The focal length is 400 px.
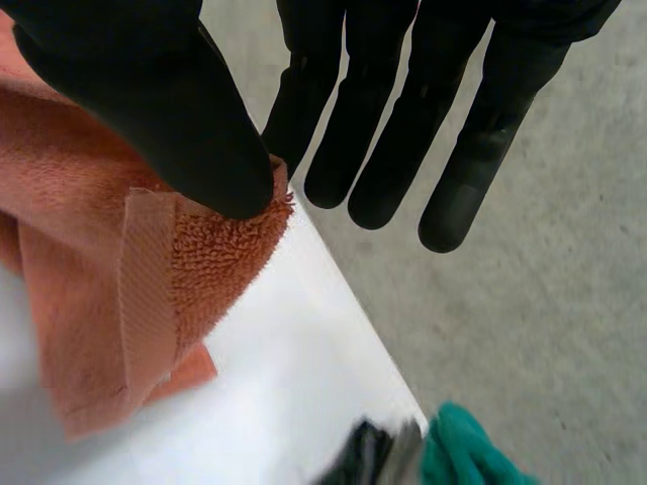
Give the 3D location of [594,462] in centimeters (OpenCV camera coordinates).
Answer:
(45.2, 36.7, 64.9)

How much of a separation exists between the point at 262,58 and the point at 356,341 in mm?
607

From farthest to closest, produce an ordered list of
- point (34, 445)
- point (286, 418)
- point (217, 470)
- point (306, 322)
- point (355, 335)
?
point (355, 335)
point (306, 322)
point (286, 418)
point (217, 470)
point (34, 445)

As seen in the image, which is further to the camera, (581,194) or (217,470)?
(581,194)

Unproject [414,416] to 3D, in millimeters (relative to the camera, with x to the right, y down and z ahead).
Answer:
(172, 322, 719)

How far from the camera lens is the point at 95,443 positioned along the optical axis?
0.28 metres

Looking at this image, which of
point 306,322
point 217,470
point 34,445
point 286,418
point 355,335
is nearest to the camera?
point 34,445

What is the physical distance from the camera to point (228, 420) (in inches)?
15.12

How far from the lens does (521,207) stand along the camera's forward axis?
662mm

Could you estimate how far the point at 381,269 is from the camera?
0.77m

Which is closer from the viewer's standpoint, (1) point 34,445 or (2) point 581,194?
(1) point 34,445

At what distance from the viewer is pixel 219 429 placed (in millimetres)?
371

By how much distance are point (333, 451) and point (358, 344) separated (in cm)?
23.1

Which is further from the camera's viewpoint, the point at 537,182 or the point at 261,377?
the point at 537,182

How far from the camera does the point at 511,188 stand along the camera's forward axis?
0.67 m

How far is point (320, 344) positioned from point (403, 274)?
24.3cm

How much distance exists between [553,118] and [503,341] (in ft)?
1.24

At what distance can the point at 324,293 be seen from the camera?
27.18 inches

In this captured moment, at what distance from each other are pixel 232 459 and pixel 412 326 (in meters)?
0.47

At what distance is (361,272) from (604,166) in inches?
17.23

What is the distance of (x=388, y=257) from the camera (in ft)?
2.50

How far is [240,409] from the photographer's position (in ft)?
1.32

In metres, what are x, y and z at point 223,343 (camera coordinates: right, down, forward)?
(-0.105, 0.113, 0.433)
